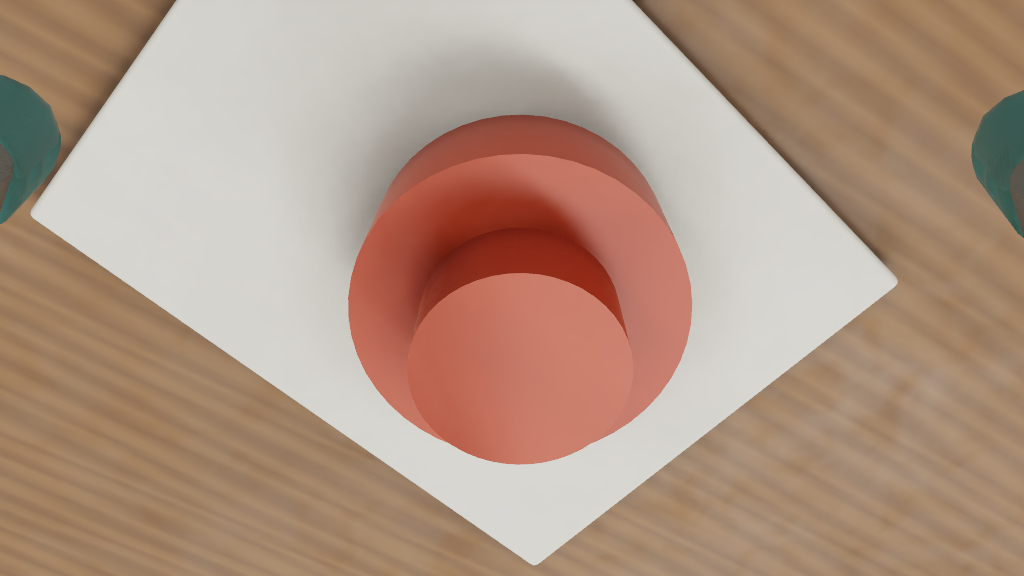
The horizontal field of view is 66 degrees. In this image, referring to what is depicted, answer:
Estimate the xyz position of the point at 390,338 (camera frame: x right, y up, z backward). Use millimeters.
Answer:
(-43, -18, -278)

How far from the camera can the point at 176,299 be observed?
1.076ft

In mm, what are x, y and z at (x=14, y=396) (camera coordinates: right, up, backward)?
(-233, -51, -367)

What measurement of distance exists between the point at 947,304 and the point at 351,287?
25.6 cm

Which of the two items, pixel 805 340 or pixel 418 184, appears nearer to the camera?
pixel 418 184

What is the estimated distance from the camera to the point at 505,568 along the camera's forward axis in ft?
1.359

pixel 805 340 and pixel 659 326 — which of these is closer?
pixel 659 326

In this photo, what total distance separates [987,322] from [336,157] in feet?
0.947

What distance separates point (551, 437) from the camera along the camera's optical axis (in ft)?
0.832

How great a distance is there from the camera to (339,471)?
38.6 centimetres

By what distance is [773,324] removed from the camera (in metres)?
0.331

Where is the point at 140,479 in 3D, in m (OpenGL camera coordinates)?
(-0.184, -0.095, -0.389)

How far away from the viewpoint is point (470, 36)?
280mm

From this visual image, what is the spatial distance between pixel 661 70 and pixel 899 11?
0.091 meters

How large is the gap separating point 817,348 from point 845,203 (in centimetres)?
6.9

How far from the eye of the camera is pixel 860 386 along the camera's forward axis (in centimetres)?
36.2

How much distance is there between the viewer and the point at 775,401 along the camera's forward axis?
14.40 inches

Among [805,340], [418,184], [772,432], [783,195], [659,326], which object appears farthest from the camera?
[772,432]

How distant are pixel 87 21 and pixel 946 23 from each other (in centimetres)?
31.9

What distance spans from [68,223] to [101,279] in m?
0.035

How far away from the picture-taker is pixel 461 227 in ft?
0.849

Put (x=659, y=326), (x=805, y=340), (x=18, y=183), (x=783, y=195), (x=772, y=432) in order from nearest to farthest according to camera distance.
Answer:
(x=18, y=183) → (x=659, y=326) → (x=783, y=195) → (x=805, y=340) → (x=772, y=432)
